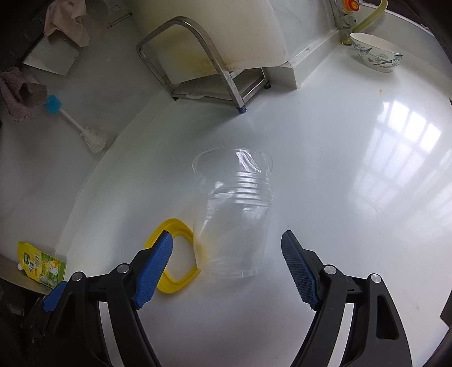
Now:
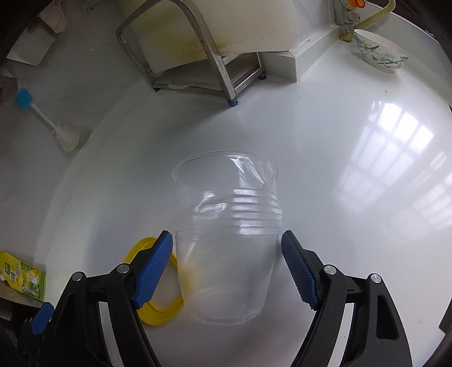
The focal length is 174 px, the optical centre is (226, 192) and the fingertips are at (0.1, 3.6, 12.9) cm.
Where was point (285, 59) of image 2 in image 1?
[284, 69]
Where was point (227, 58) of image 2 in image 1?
[234, 73]
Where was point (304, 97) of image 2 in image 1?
[304, 103]
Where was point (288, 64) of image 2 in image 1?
[288, 74]
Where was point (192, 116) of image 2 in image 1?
[208, 122]
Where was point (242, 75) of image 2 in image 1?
[249, 85]
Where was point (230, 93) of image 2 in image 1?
[239, 102]
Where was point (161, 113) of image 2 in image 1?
[181, 119]
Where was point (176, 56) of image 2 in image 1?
[192, 70]
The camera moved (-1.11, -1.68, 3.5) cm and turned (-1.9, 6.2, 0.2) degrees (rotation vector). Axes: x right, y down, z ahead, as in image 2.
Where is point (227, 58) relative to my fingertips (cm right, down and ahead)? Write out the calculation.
Same point in image 1: (234, 73)
Lens distortion: too large to triangulate
Estimated depth ≈ 14.5 cm
Right of the camera ≈ 0.1 cm
Down from the camera ≈ -14.4 cm
From the fingertips = (right, down, depth) − fingertips = (0.1, -14.4, 14.5) − (0.1, 3.6, 12.9) = (0.0, -18.0, 1.6) cm
If I closed now, would that point be between the fingertips? no
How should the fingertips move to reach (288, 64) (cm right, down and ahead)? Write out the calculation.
Same point in image 1: (288, 74)
Lens distortion: large, but it has little effect on this depth
Without the rotation = (288, 74) rotated by (1.9, -6.2, -0.2) degrees = (268, 69)
Disparity in x = 268 − 288 = -20 px
Pixels from centre = 268 − 226 = 42 px
Depth = (focal length × move right − pixels from centre × move ahead) ÷ disparity = (174 × (-1.11) − 42 × 3.5) ÷ (-20) = (-193.14 − 147) ÷ (-20) = -340.14 ÷ (-20) = 17.0 cm
Right of the camera ≈ 8.0 cm
Down from the camera ≈ -16.6 cm
From the fingertips = (right, down, depth) − fingertips = (8.0, -16.6, 17.0) − (0.1, 3.6, 12.9) = (7.9, -20.2, 4.1) cm
If I closed now, would that point be between the fingertips? no
